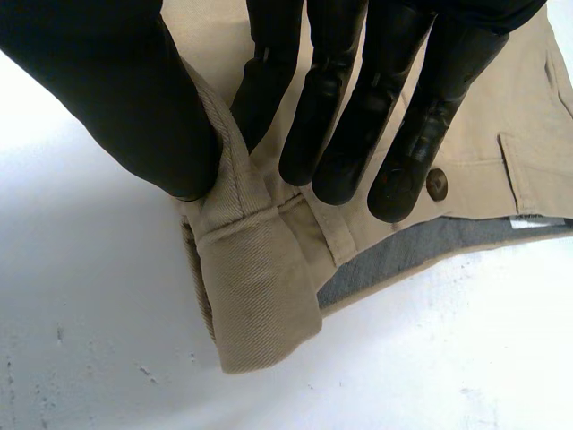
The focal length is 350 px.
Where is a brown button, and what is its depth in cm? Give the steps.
Position in the image: (436, 181)
Opposite edges: (436, 168), (436, 201)
Size in pixels = 201 - 168 = 33 px
True size ≈ 2.1 cm
Distance = focal length · true size / size in pixels = 350 · 2.1 / 33 = 22.3 cm
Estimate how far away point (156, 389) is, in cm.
13.2
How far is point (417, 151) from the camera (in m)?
0.11
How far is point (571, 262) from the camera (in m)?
0.27
